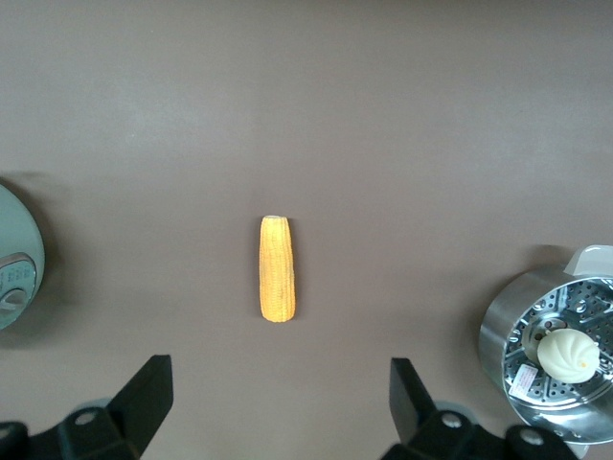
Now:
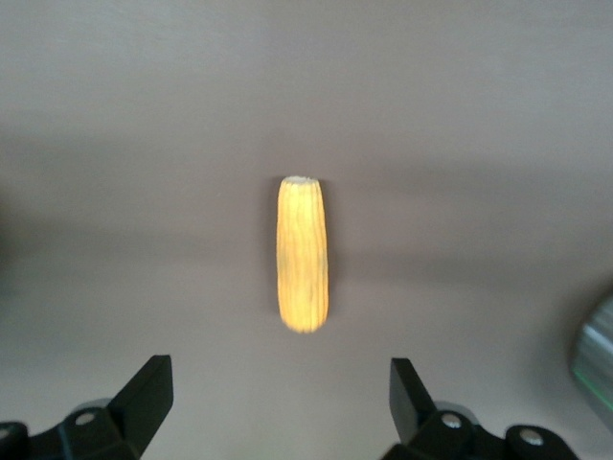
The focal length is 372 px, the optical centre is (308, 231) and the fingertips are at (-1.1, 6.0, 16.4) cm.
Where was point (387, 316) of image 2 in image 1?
[340, 316]
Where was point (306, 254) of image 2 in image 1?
[278, 265]
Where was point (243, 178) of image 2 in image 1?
[238, 218]
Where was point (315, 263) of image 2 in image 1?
[284, 270]
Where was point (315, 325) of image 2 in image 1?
[285, 316]
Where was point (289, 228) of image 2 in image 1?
[267, 246]
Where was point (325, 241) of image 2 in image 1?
[291, 256]
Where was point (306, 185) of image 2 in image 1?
[278, 218]
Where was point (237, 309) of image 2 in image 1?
[230, 312]
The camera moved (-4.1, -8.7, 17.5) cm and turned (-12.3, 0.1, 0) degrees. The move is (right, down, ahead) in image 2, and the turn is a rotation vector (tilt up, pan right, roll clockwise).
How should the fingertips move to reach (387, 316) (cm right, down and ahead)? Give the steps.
Match in image 1: (340, 316)
Lens distortion: small
Corrected for the turn = (340, 316) rotated by (12.3, -0.1, 0) degrees = (339, 235)
Parallax in y = 235 - 316 = -81 px
Pixels from centre = 235 - 231 = 4 px
Depth = (focal length · move down - pixels from centre · move ahead) / parallax = (372 · (-8.7) - 4 · 17.5) / (-81) = (-3236.4 - 70) / (-81) = -3306.4 / (-81) = 40.8 cm
Right of the camera = (x - centre x) · depth / focal length = (387 - 308) · 40.8 / 372 = 8.7 cm
Down from the camera = (y - centre y) · depth / focal length = (316 - 231) · 40.8 / 372 = 9.3 cm
From the fingertips = (right, down, depth) - fingertips = (8.7, 9.3, 40.8) - (-1.1, 6.0, 16.4) = (9.8, 3.3, 24.4) cm
If I closed now, would that point be between the fingertips? no
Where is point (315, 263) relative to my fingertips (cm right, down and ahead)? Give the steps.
Match in image 1: (284, 270)
Lens distortion: small
Corrected for the turn = (284, 270) rotated by (12.3, -0.1, 0) degrees = (283, 190)
Parallax in y = 190 - 263 = -73 px
Pixels from centre = 190 - 231 = -41 px
Depth = (focal length · move down - pixels from centre · move ahead) / parallax = (372 · (-8.7) - (-41) · 17.5) / (-73) = (-3236.4 - (-717.5)) / (-73) = -2518.9 / (-73) = 34.5 cm
Right of the camera = (x - centre x) · depth / focal length = (315 - 308) · 34.5 / 372 = 0.6 cm
Down from the camera = (y - centre y) · depth / focal length = (263 - 231) · 34.5 / 372 = 3.0 cm
From the fingertips = (right, down, depth) - fingertips = (0.6, 3.0, 34.5) - (-1.1, 6.0, 16.4) = (1.7, -3.0, 18.1) cm
If I closed now, would that point be between the fingertips? no
